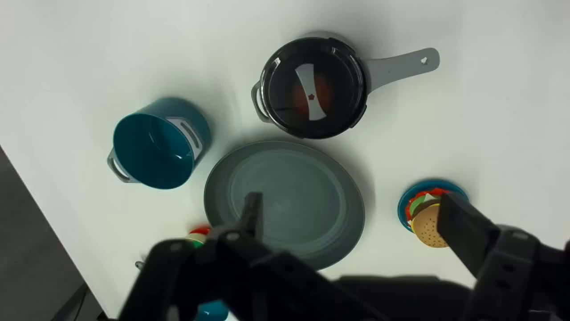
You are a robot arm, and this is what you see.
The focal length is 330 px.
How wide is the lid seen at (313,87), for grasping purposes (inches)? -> 4.4 in
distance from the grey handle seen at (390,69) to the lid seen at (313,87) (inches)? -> 3.2 in
